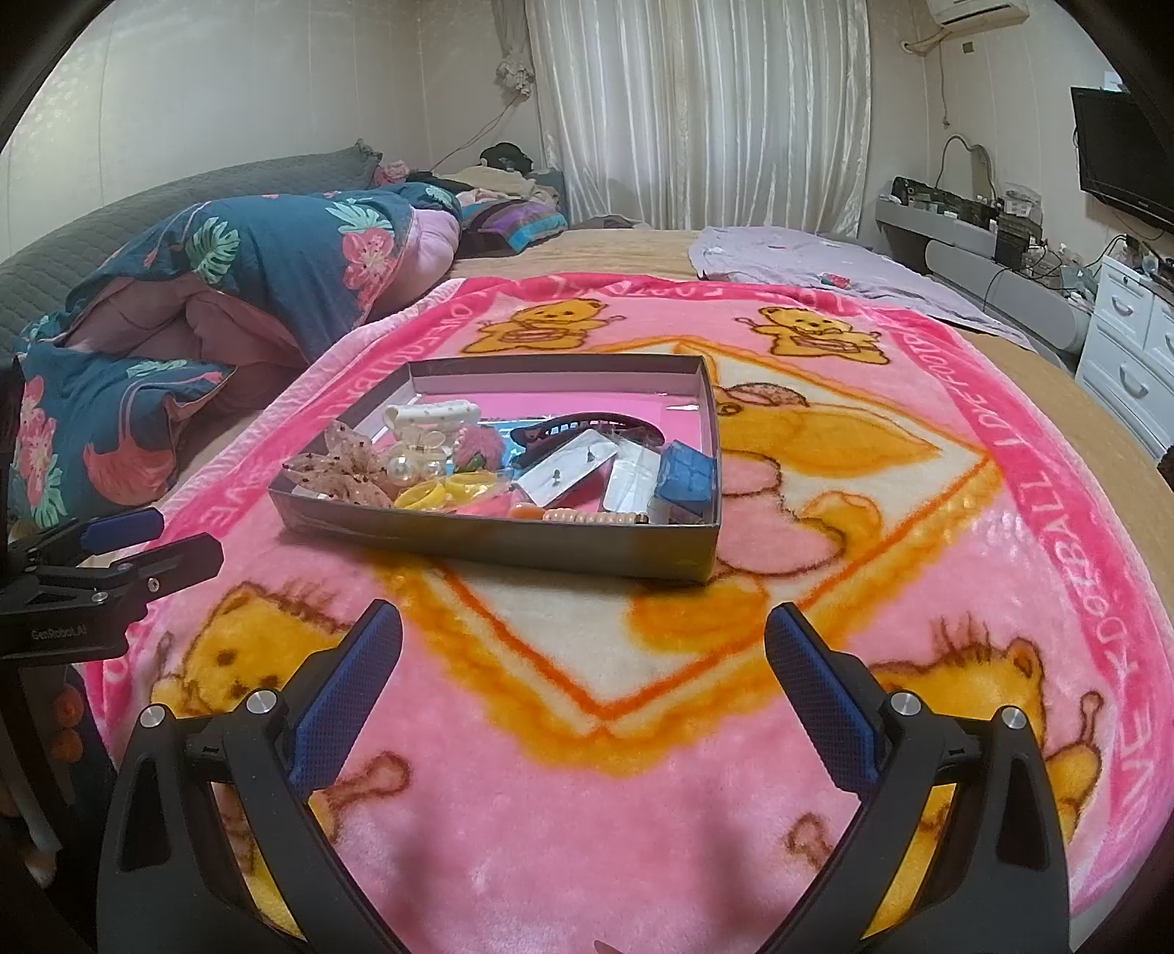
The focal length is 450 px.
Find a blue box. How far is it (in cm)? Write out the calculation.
Pixel: (687, 477)
Opposite edges: (659, 465), (717, 493)
Size in the image = sqrt((717 - 659)^2 + (493 - 465)^2) = 64 px
Actual size: about 3.7 cm
Depth = focal length * actual size / size in the image = 450 * 3.7 / 64 = 26.0 cm
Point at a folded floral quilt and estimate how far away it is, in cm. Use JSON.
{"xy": [241, 279], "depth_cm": 41.8}
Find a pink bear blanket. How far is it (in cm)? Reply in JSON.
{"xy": [587, 807], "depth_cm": 13.8}
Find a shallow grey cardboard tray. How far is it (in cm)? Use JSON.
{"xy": [514, 539], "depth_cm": 23.1}
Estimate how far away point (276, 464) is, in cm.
37.8
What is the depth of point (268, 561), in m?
0.258
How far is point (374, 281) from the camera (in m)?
0.584
